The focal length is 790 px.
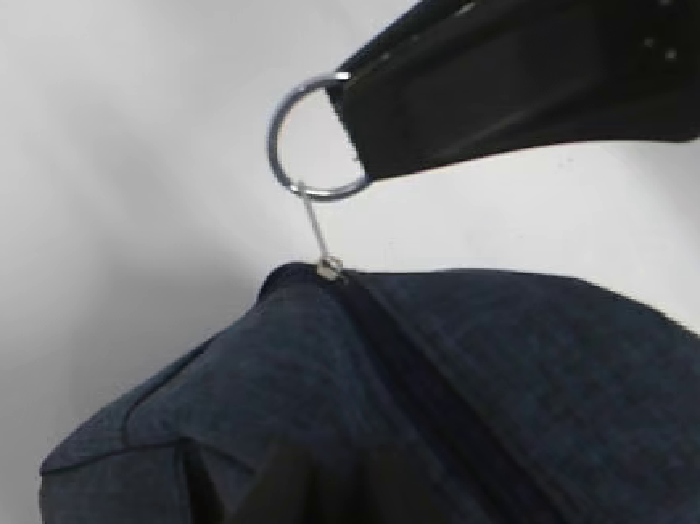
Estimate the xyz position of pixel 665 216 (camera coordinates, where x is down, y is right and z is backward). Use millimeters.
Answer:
(-24, 164, -423)

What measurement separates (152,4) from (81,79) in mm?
50

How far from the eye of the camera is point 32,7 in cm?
33.4

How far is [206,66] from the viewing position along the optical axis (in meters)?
0.35

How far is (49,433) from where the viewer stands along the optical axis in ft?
0.96

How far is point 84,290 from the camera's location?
0.31m

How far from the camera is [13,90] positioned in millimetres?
321

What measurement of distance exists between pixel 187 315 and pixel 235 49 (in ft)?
0.41

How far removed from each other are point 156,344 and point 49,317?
42 mm

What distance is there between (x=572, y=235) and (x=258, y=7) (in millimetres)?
188

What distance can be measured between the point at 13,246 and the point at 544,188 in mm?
249

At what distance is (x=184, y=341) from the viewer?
0.32 metres

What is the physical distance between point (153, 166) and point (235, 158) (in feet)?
0.12

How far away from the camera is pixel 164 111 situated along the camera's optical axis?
34.1 cm

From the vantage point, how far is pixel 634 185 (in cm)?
42.1

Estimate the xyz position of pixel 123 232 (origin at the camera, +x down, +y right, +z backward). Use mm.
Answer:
(-12, -93, -322)

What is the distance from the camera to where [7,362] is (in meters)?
0.29

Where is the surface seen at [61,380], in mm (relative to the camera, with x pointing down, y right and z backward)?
(45, -110, -298)
